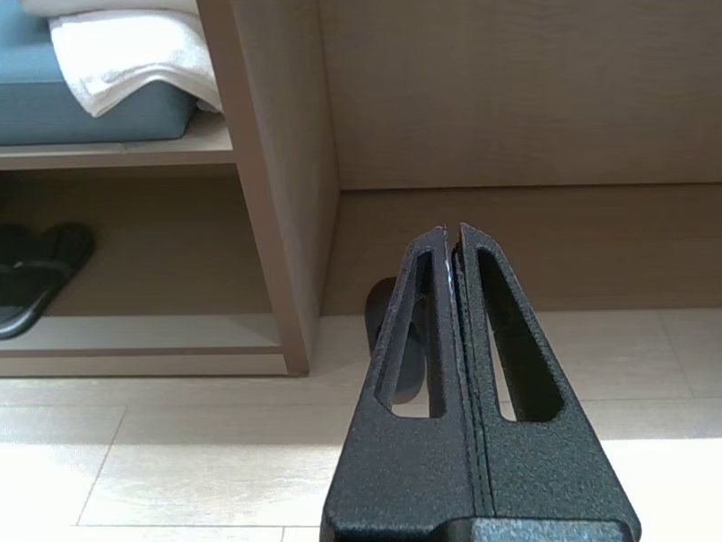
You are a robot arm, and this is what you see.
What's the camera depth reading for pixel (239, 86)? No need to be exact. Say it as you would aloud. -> sixty-four centimetres
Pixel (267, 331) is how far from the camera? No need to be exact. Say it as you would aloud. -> ninety-five centimetres
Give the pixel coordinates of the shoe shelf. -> (164, 335)
